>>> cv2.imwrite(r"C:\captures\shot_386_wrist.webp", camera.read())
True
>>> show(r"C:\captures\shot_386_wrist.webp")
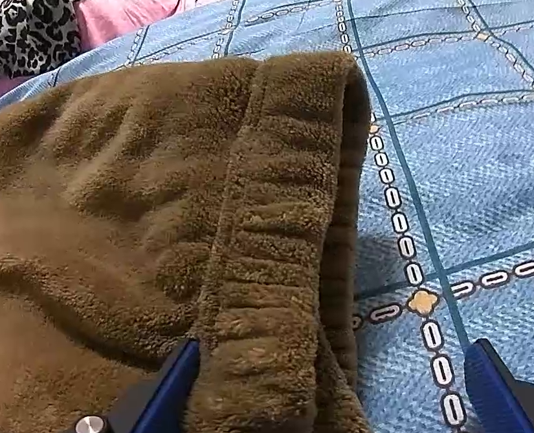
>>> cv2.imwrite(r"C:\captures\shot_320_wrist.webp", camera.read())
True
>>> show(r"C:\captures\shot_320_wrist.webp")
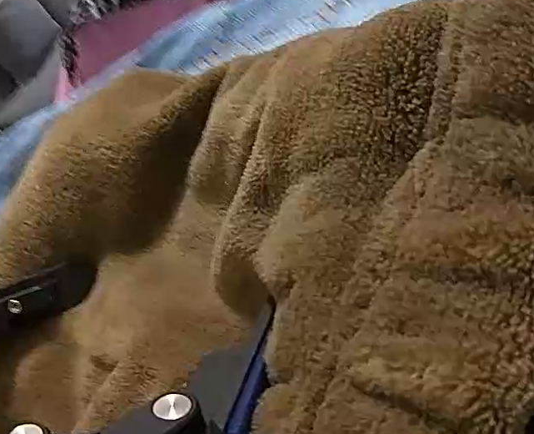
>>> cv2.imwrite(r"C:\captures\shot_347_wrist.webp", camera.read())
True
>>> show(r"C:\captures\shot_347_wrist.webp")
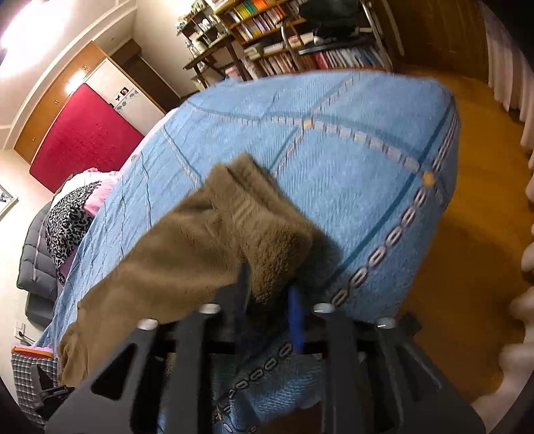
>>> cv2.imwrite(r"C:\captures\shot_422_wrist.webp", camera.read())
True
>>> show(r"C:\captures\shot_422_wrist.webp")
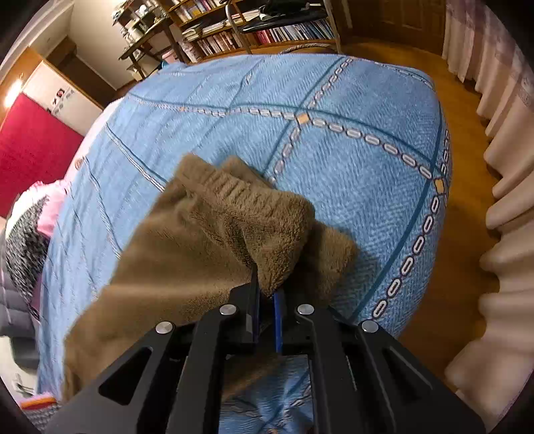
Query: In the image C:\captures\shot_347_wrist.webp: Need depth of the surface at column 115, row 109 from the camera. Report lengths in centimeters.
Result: about 258.9 centimeters
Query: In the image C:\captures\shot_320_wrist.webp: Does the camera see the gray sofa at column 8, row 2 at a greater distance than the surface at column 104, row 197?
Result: yes
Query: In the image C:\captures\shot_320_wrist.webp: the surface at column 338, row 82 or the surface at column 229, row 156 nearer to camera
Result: the surface at column 338, row 82
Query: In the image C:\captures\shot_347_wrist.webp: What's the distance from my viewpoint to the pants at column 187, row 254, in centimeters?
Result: about 16.9 centimeters
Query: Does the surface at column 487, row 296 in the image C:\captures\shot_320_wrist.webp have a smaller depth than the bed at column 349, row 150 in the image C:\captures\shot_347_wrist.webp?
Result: yes
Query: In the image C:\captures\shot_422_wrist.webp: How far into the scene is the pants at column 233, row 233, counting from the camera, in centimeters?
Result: about 13.5 centimeters
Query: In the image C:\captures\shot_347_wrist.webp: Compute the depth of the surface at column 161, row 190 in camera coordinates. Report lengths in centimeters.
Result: about 38.7 centimeters
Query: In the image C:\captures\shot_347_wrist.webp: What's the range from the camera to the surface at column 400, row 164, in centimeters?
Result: about 11.7 centimeters
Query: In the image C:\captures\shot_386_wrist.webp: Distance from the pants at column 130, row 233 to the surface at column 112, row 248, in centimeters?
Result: about 0.9 centimeters
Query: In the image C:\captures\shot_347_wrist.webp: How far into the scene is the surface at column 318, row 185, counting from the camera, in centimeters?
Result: about 15.3 centimeters
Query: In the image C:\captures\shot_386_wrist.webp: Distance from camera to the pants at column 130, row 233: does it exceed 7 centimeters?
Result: yes
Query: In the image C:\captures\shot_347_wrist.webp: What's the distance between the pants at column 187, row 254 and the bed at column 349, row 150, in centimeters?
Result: about 16.2 centimeters
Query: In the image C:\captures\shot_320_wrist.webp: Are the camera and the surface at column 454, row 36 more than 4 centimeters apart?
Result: yes
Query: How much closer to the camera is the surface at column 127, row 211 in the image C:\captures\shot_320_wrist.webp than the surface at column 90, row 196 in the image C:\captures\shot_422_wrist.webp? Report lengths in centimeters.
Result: 21.0 centimeters
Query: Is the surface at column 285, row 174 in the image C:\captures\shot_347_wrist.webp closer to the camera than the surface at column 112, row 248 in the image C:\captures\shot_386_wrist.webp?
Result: no
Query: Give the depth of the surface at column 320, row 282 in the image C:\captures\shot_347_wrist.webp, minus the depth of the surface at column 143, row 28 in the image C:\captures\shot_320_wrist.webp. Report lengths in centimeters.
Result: -83.5 centimeters
